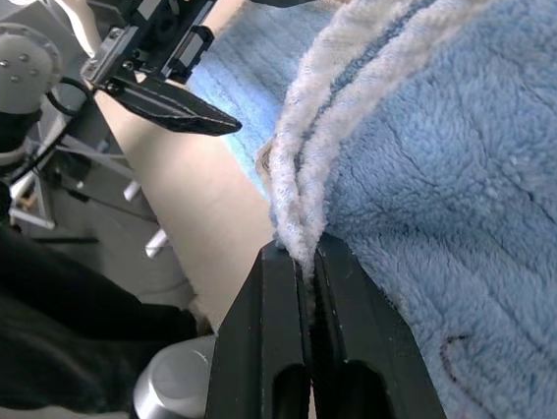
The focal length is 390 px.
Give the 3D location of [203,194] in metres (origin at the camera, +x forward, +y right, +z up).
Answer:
(0.279, -0.054, 0.011)

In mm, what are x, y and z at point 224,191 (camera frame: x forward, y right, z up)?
(266, -37, 12)

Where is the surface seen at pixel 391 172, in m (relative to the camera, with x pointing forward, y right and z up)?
(0.099, 0.028, 0.009)

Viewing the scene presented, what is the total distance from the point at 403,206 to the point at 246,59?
8.95 inches

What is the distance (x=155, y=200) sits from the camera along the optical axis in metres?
0.31

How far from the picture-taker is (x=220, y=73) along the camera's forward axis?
302 mm

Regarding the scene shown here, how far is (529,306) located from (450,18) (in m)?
0.07

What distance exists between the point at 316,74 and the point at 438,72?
3.0cm

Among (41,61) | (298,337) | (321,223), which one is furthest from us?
(41,61)

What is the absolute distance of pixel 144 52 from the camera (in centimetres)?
19.7

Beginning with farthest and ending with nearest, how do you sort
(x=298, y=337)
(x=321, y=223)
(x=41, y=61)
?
(x=41, y=61)
(x=321, y=223)
(x=298, y=337)

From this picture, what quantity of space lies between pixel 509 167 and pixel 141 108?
0.477 feet

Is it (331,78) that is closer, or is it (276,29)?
(331,78)

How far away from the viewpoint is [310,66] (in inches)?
3.67

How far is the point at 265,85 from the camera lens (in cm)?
26.4

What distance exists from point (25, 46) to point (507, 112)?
0.818ft

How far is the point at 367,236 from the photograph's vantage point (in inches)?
3.88

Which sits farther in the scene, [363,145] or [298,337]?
[363,145]

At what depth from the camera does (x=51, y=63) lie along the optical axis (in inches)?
9.23

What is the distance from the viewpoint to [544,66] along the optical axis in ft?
0.30

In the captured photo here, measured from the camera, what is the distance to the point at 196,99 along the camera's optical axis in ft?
0.54

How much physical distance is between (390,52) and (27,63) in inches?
9.01

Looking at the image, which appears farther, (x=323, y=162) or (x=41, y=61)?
(x=41, y=61)
